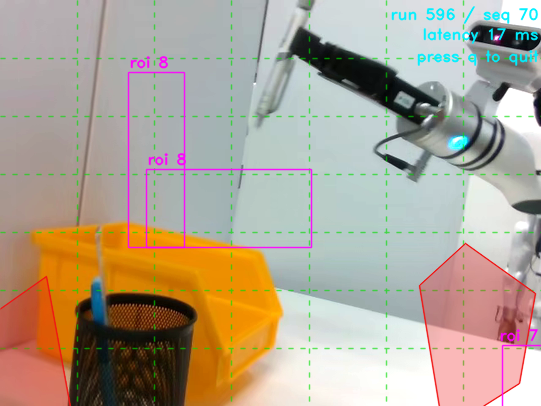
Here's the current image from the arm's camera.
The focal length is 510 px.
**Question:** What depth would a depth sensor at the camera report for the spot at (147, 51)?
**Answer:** 0.632 metres

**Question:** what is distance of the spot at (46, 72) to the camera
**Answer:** 0.496 metres

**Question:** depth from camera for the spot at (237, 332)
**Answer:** 0.547 metres

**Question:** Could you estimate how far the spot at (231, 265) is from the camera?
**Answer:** 0.556 metres

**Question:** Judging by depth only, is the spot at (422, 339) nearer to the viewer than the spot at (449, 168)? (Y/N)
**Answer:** Y

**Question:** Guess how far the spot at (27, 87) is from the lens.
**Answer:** 0.479 metres

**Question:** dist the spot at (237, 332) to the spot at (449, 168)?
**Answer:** 0.513 metres

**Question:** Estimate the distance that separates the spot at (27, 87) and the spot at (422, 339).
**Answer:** 0.582 metres

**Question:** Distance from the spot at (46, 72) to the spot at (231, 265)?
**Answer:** 0.265 metres

